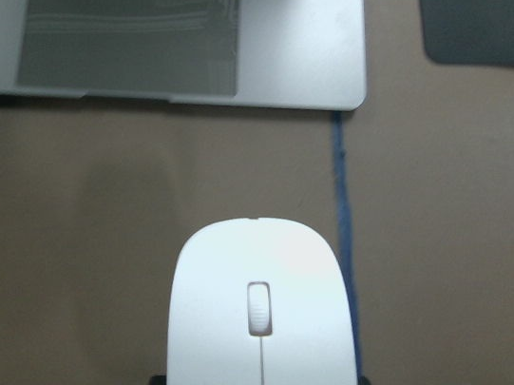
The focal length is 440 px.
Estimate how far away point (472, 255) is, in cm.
28.0
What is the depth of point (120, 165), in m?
0.269
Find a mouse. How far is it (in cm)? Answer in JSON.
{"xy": [260, 316], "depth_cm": 11.6}
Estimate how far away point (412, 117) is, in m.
0.293
